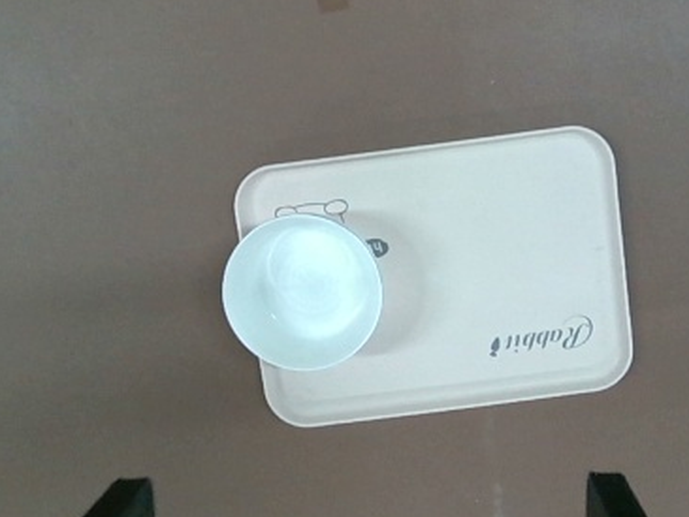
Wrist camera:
Input: Distance between the point at <76, 76> and the point at <160, 512> please
Give it in mm.
Output: about 372 millimeters
Input: I'm checking: the point at <76, 76> further than 900 millimeters from the camera? (Y/N)
Output: N
Input: Please determine how far apart the point at <305, 286> and the point at <452, 32> are. Give it in mm.
Output: about 232 millimeters
Input: How far into the scene is the point at <283, 282>, counting from the camera, in mm?
Output: about 591 millimeters
Input: From where this photo was taken, how far away is the point at <160, 512>, in mm?
Output: about 656 millimeters
Input: Find the distance between the point at <452, 32> and the camera. Give it in mm.
Output: about 558 millimeters
Input: Guess how far the point at <403, 384> is from the lens. Give it in mm.
Output: about 613 millimeters
Input: How far back from the lens is the point at <305, 286>, in mm?
Output: about 590 millimeters
